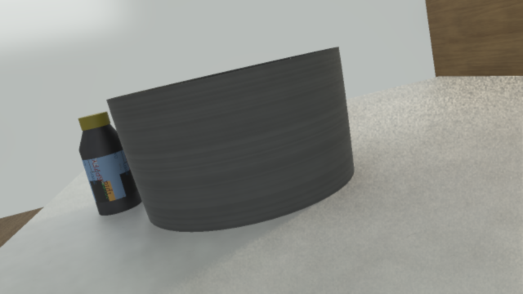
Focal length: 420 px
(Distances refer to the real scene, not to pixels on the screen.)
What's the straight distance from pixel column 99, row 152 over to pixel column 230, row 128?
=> around 19 centimeters
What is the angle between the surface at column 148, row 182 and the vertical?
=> around 4°
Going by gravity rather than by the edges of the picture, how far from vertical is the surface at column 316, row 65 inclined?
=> around 1°
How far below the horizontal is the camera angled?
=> around 11°
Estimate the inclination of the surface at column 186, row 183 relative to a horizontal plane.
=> around 87°
